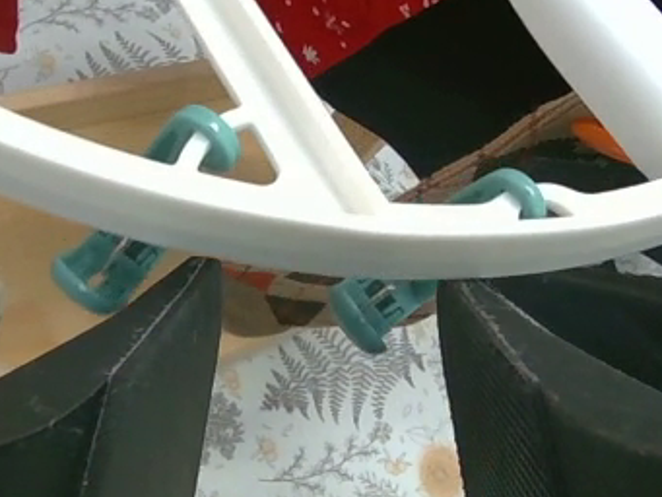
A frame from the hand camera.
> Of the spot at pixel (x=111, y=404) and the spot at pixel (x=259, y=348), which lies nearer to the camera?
the spot at pixel (x=111, y=404)
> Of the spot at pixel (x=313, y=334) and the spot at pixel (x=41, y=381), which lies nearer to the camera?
the spot at pixel (x=41, y=381)
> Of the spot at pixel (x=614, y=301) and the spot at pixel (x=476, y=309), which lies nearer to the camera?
the spot at pixel (x=476, y=309)
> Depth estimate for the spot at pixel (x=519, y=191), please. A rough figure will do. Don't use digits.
one hundred twenty-seven millimetres
